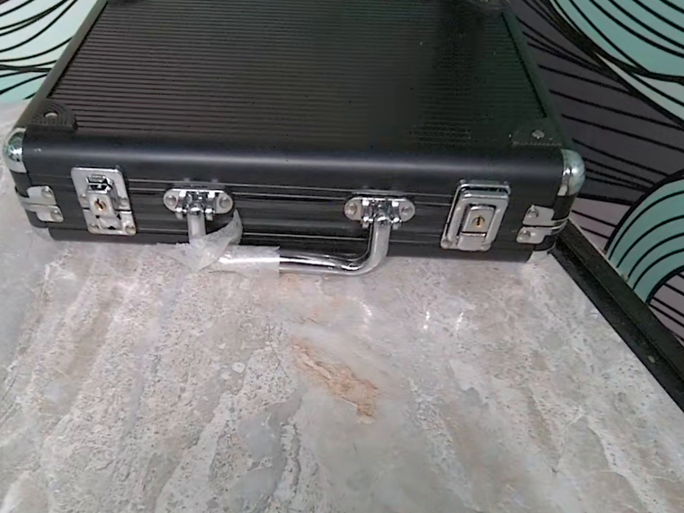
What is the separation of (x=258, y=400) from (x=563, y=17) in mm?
351

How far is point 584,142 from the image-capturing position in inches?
17.20

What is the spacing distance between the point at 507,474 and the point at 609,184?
9.81 inches

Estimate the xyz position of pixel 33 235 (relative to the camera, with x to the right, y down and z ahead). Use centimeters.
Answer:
(-18.3, -1.2, 30.7)

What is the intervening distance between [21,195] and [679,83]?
15.16 inches

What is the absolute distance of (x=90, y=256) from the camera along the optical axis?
0.989ft

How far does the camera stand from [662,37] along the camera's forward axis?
372 mm

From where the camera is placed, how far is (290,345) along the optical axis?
0.277 m

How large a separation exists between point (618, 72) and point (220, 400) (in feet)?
1.088

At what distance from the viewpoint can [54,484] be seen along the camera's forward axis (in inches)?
8.18

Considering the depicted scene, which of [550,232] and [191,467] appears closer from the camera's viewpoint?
[191,467]

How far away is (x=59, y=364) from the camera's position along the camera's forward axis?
24.9 centimetres

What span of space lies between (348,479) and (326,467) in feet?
0.034

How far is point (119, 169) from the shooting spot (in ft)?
0.930

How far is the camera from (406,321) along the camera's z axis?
0.991 ft

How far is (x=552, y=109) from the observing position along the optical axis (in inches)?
13.15

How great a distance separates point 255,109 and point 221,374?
5.52 inches

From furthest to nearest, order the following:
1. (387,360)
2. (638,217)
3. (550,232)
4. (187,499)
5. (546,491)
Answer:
(638,217), (550,232), (387,360), (546,491), (187,499)

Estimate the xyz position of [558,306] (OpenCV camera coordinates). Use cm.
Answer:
(11.9, 2.8, 32.6)

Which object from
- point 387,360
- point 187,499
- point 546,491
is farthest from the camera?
point 387,360

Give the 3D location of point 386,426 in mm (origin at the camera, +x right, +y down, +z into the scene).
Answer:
(20, 74, 254)

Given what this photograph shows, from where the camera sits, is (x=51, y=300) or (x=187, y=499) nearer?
(x=187, y=499)

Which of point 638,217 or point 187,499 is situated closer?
point 187,499
